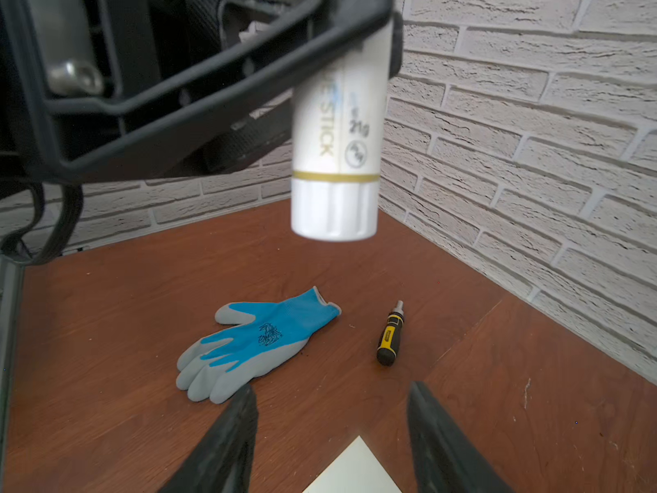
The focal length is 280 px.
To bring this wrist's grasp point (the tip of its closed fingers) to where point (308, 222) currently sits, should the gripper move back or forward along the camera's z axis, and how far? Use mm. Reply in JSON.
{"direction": "back", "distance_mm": 23}

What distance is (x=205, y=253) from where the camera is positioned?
53.6 centimetres

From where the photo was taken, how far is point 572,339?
461mm

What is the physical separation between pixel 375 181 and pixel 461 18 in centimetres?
63.1

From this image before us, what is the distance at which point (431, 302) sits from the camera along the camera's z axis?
0.496 meters

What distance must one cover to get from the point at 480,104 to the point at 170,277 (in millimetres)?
644

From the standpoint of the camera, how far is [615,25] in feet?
1.213

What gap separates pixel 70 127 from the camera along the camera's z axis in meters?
0.061

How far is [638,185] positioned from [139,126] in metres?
0.598

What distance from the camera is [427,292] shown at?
51.6cm

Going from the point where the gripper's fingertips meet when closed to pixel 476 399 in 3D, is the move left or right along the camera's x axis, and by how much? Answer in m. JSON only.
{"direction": "right", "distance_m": 0.195}

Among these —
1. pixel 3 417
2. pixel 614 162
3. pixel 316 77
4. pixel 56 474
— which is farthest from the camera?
pixel 614 162

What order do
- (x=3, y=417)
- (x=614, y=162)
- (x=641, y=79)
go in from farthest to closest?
(x=614, y=162) → (x=641, y=79) → (x=3, y=417)

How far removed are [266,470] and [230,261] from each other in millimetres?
326

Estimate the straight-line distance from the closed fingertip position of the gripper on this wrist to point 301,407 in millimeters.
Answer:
276

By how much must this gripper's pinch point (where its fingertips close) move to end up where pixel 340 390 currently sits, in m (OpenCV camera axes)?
(0.015, 0.123, 0.260)

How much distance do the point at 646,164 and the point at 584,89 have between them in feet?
0.436

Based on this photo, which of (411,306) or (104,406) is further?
(411,306)

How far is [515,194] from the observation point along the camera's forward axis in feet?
1.716

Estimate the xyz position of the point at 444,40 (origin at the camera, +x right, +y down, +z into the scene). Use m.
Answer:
(0.232, -0.386, 0.544)

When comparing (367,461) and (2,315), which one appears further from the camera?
(2,315)

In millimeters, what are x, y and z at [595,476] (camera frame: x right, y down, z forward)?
(298, 240, 312)

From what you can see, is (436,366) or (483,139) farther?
(483,139)

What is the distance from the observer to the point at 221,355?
35.3 cm

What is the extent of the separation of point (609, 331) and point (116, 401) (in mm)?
732

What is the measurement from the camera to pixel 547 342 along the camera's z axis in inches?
17.80

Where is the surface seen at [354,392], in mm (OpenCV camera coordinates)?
(33, 173, 357)
